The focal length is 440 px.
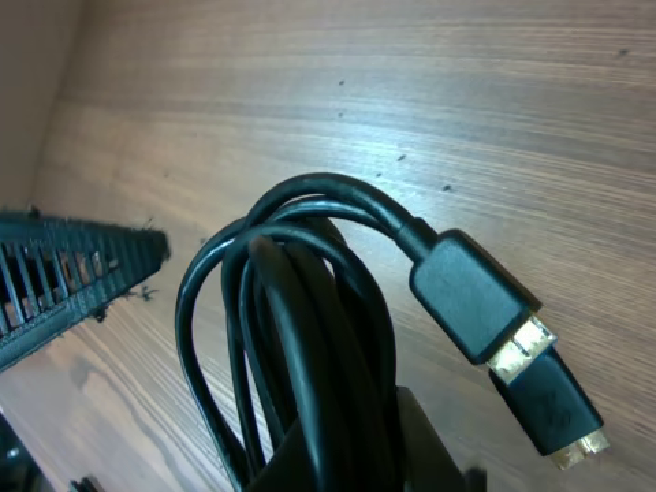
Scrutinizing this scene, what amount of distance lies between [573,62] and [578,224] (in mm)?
115

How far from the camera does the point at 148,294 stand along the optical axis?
0.557m

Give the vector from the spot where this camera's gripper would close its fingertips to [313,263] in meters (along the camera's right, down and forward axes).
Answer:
(-0.011, -0.031, 0.002)

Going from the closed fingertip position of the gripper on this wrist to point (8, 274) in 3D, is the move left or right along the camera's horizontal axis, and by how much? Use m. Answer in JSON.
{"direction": "left", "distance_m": 0.113}

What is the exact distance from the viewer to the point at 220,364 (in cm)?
46.4

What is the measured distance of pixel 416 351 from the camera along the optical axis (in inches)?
13.21

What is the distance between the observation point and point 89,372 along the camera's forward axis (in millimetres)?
615

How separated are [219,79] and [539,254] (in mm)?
412

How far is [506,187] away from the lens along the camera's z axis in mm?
310

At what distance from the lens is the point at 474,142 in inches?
12.95

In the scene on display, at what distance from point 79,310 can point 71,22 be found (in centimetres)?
80.3

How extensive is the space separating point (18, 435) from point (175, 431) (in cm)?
39.0

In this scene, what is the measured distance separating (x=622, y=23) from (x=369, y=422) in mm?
327

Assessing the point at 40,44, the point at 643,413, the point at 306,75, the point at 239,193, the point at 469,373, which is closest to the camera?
the point at 643,413

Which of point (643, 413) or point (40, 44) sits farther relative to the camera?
point (40, 44)

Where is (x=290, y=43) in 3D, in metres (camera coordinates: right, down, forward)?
(-0.038, -0.212, 0.465)

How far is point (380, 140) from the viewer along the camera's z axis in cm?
38.1

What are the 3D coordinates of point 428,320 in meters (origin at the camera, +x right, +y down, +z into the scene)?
(0.077, 0.057, 0.333)

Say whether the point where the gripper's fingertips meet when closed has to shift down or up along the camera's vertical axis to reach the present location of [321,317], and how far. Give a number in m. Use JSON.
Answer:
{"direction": "up", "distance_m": 0.021}

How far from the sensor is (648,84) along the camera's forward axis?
0.860 ft

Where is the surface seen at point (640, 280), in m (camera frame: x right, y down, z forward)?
(0.190, 0.021, 0.253)

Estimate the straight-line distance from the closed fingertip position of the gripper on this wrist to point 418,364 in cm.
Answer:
25.3

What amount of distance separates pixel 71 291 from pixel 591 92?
316 millimetres

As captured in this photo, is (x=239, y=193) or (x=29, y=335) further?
(x=239, y=193)

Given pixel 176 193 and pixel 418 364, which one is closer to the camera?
pixel 418 364

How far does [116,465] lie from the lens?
552mm

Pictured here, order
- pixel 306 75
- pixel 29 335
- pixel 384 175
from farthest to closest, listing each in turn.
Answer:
pixel 306 75 → pixel 384 175 → pixel 29 335
